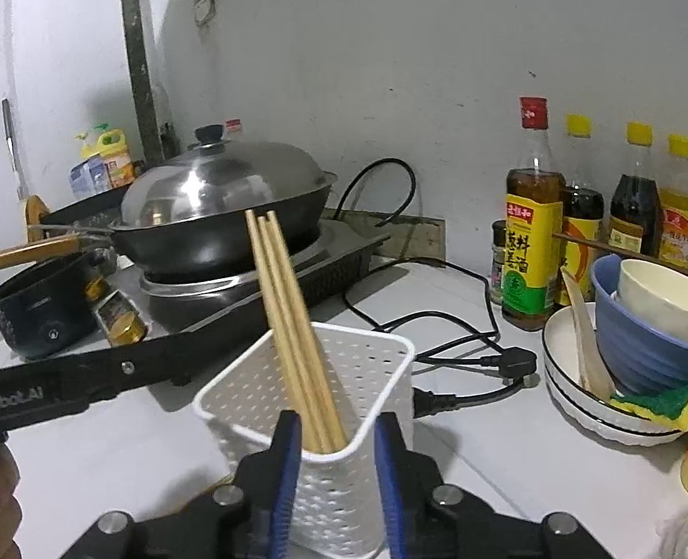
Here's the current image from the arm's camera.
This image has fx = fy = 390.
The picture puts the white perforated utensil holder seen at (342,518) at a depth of 0.17 meters.
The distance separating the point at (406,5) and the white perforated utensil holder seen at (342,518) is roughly 0.63 meters.
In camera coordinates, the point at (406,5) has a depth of 0.47 meters.
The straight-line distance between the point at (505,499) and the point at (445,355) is 0.19 meters.
